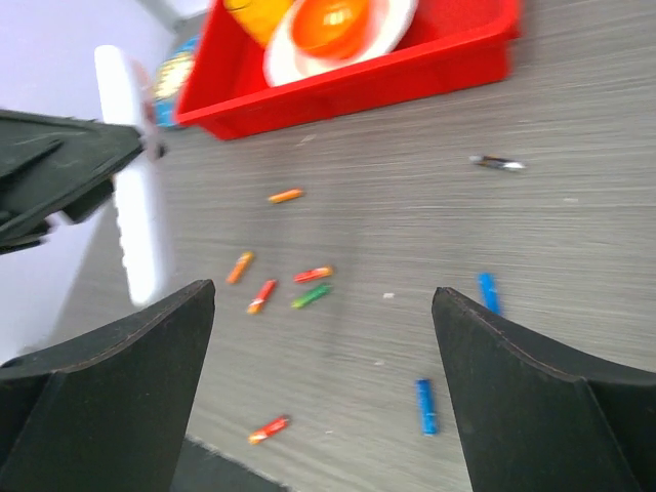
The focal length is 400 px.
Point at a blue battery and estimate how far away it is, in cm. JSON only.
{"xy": [424, 390], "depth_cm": 32.4}
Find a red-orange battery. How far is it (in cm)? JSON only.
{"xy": [281, 422], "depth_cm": 37.8}
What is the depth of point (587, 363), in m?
0.079
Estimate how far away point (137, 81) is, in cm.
20.9
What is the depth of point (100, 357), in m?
0.080
